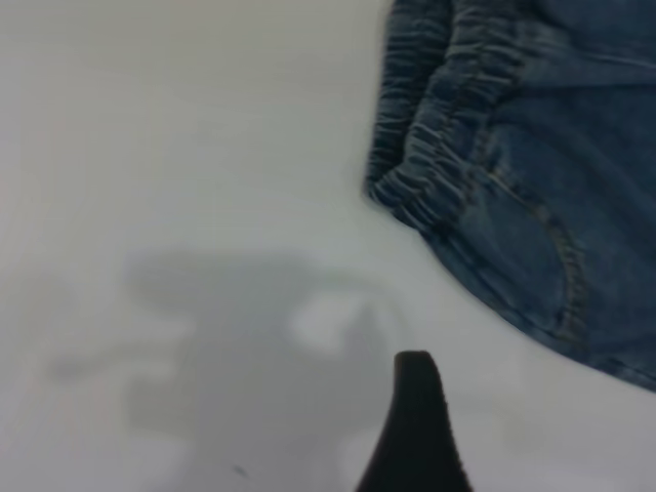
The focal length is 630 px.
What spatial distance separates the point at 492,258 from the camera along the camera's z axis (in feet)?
1.07

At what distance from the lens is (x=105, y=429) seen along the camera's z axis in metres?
0.30

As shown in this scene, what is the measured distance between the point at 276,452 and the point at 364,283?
9.5cm

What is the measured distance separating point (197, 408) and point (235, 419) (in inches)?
0.75

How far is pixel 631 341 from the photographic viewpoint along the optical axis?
1.089 ft

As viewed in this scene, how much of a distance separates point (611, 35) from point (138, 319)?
0.29 meters

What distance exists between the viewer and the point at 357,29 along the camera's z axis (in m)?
0.35

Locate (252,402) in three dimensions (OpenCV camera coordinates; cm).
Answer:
(-4.0, 7.3, 30.9)

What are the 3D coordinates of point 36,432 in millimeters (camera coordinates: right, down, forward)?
(-137, 82, 291)

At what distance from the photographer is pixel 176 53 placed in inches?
13.12

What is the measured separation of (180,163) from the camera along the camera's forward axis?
324 mm

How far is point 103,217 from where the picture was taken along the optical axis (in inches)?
12.30

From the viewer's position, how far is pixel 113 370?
301 mm

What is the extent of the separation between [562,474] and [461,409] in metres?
0.06

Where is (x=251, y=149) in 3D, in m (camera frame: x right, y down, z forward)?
(-0.044, -0.055, 0.331)

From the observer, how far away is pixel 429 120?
322mm

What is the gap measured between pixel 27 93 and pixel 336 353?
20.2 centimetres

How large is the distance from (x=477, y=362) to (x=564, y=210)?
92 mm
